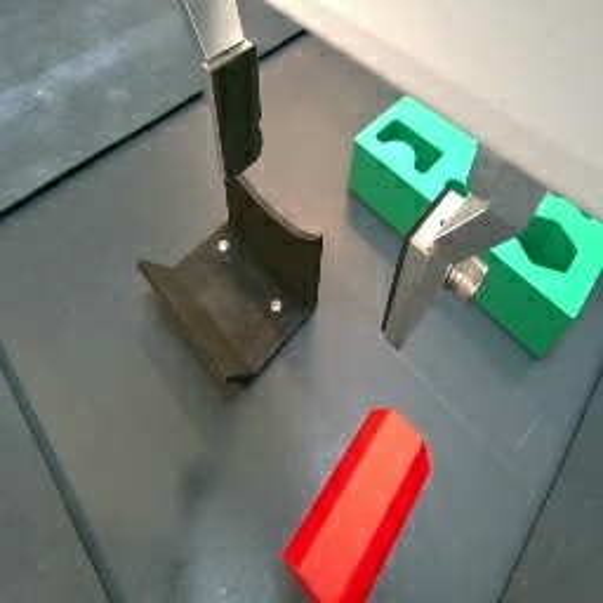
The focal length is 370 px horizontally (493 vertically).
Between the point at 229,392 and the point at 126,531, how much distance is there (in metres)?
0.104

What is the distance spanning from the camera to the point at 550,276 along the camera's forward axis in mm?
302

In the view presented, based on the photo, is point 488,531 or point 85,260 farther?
point 85,260

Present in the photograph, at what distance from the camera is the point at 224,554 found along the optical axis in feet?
0.828

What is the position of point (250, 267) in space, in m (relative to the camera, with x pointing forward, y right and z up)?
(0.355, -0.042, 0.025)

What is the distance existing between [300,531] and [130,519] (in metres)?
0.123

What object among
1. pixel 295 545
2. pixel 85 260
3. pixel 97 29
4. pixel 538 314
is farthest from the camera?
pixel 97 29

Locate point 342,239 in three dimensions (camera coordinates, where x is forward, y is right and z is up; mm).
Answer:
(384, 50, 49)

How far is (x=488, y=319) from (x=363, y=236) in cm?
13.3

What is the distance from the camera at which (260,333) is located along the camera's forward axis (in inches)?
12.71

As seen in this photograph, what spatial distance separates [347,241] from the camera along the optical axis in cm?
38.2

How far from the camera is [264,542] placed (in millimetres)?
256

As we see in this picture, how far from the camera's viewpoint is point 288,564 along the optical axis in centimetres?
22.2

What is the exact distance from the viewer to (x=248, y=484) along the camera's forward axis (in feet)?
0.896

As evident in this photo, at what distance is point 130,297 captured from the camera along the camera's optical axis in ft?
1.132

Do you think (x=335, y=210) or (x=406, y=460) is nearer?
(x=406, y=460)

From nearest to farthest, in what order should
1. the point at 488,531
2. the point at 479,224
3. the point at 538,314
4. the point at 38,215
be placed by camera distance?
the point at 479,224 < the point at 488,531 < the point at 538,314 < the point at 38,215

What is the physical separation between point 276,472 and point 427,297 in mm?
192

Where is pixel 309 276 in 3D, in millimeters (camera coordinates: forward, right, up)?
(313, 13, 16)

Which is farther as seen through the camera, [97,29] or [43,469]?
[97,29]

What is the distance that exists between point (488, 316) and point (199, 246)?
283mm

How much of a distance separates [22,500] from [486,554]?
316 millimetres

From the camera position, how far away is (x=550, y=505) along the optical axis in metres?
0.261
